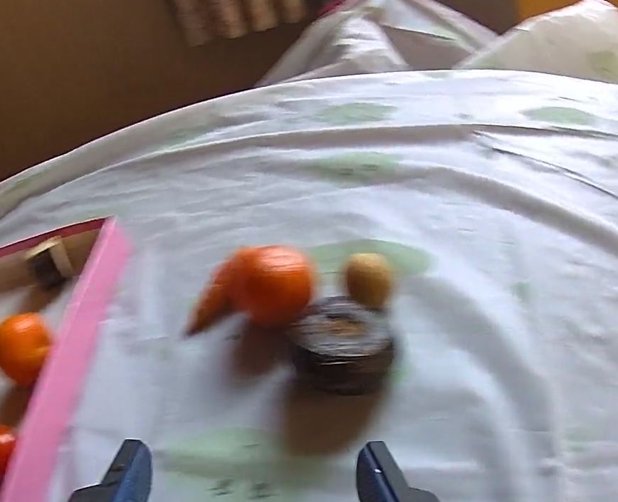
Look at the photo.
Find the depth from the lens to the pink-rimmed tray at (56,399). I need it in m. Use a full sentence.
From the lens, the pink-rimmed tray at (56,399) is about 0.176 m away.

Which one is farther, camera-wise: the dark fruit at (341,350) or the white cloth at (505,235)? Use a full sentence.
Of the pair the dark fruit at (341,350) and the white cloth at (505,235), the one farther out is the white cloth.

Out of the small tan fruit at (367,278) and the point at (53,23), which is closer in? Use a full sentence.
Checking the small tan fruit at (367,278) against the point at (53,23), the one with less depth is the small tan fruit at (367,278).

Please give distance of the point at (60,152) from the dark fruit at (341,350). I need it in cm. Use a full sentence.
A straight line from the point at (60,152) to the dark fruit at (341,350) would be 160.0 cm long.

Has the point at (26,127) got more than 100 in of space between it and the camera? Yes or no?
No

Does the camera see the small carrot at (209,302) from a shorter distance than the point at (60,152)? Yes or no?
Yes

